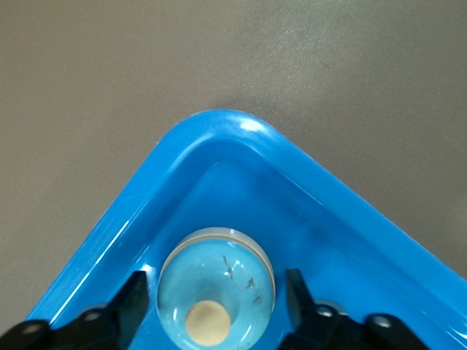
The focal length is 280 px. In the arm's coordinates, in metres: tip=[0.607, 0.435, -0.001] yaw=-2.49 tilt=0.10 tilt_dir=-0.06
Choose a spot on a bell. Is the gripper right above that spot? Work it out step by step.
Bell: pixel (217, 286)
Where the gripper would land: (216, 278)
Error right in the picture ≈ 0.006 m
Error up in the picture ≈ 0.011 m, ignoring height (the point only appears below the landing spot because of the viewpoint)
Picture right, in the arm's axes = (cos(yaw), sin(yaw)) = (cos(-2.49), sin(-2.49)) = (-0.795, -0.606)
Picture up, in the arm's axes = (-sin(yaw), cos(yaw)) = (0.606, -0.795)
Move = error right × picture right + error up × picture up = 0.006 × (-0.795, -0.606) + 0.011 × (0.606, -0.795) = (0.002, -0.012) m
Target = tip + move = (0.607, 0.435) + (0.002, -0.012) = (0.609, 0.423) m
Length of the move = √(0.002² + (-0.012)²) = 0.012 m
Lined up (within 0.02 m)? 0.012 < 0.02, so yes
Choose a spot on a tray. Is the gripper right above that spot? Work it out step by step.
Tray: pixel (241, 142)
Where the gripper would land: (216, 278)
Error right in the picture ≈ 0.017 m
Error up in the picture ≈ 0.076 m
Picture right, in the arm's axes = (cos(yaw), sin(yaw)) = (cos(-2.49), sin(-2.49)) = (-0.795, -0.606)
Picture up, in the arm's axes = (-sin(yaw), cos(yaw)) = (0.606, -0.795)
Move = error right × picture right + error up × picture up = 0.017 × (-0.795, -0.606) + 0.076 × (0.606, -0.795) = (0.033, -0.071) m
Target = tip + move = (0.607, 0.435) + (0.033, -0.071) = (0.640, 0.364) m
Length of the move = √(0.033² + (-0.071)²) = 0.078 m
Lined up (within 0.02 m)? 0.078 ≥ 0.02, so no
